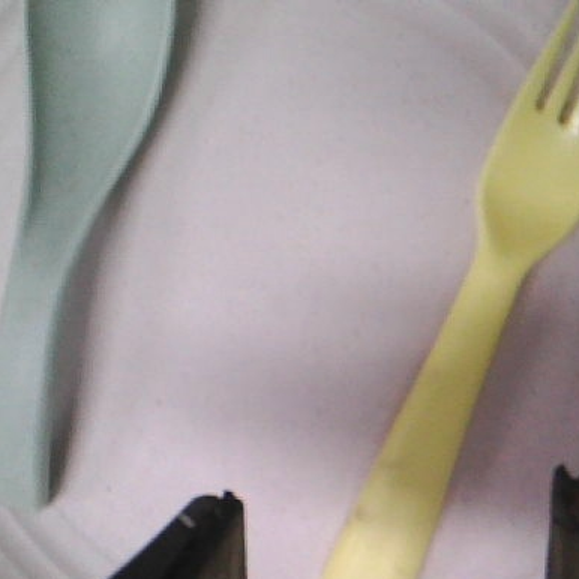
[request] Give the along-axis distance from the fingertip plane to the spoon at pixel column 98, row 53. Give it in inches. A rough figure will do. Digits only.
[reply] 3
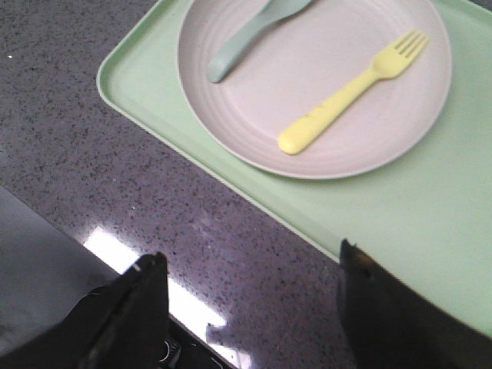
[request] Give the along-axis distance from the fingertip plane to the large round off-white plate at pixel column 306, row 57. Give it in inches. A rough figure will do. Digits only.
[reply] 10
